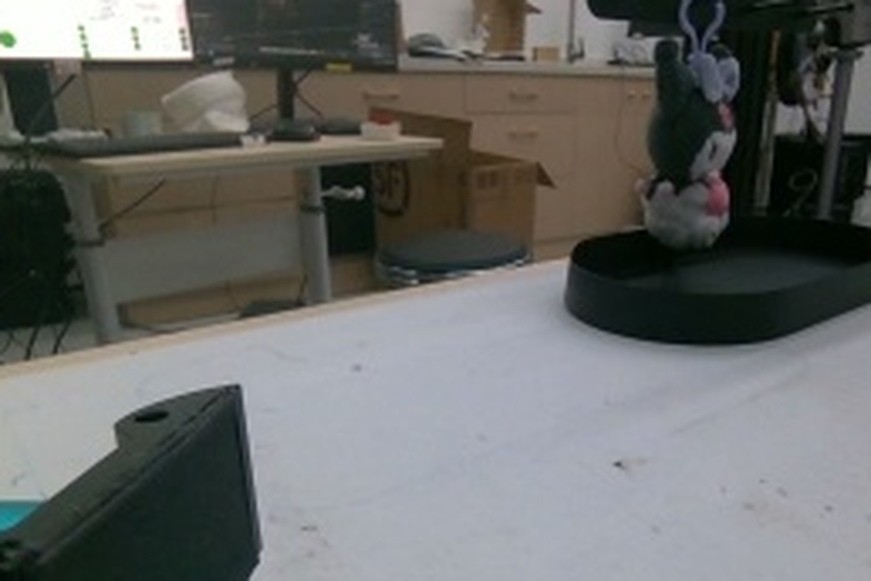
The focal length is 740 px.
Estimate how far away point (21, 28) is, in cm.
137.1
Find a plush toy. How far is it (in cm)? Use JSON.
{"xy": [697, 79], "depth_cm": 47.0}
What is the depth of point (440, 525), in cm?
24.2
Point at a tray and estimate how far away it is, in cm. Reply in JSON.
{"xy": [643, 305], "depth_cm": 40.8}
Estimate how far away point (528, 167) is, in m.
2.417
